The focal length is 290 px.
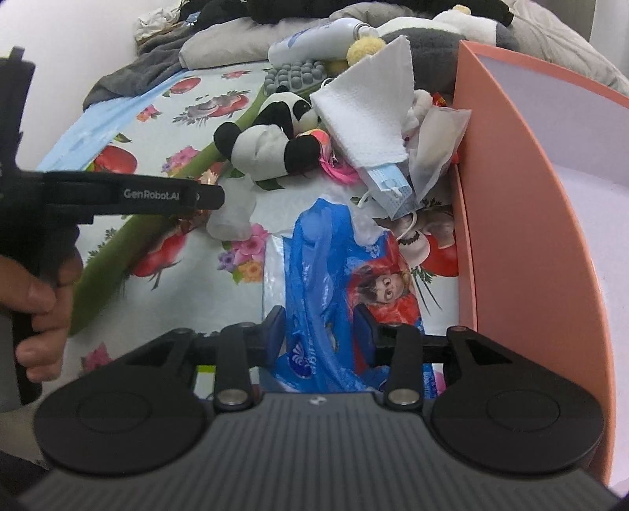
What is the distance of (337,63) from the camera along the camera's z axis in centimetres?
33.8

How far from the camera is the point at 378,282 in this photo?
146mm

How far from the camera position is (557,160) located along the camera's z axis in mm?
240

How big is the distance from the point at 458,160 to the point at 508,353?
181mm

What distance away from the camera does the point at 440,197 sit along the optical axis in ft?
0.78

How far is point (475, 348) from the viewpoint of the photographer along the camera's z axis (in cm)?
7.6

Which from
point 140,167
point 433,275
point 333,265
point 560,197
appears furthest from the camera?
point 140,167

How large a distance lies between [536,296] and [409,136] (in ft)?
0.60

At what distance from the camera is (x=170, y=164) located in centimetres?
32.1

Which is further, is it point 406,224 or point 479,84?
point 406,224

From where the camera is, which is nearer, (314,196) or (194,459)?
(194,459)

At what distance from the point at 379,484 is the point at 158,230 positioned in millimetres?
271

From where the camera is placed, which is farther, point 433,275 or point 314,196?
point 314,196

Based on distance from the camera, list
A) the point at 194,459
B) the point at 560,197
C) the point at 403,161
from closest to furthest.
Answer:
the point at 194,459 → the point at 560,197 → the point at 403,161

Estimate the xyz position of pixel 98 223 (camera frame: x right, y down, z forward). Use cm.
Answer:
(-25.3, -2.1, 26.4)

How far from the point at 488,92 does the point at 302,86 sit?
246 millimetres

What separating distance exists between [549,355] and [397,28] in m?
0.37

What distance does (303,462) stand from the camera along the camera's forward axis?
0.04 m

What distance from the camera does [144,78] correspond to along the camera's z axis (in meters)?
0.52

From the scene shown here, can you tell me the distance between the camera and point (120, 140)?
32.7 centimetres

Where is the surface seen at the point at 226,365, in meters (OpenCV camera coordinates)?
(-0.024, 0.031, 0.067)

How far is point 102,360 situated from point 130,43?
1882 mm

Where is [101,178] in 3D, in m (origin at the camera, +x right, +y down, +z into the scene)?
(-0.098, -0.029, 0.102)
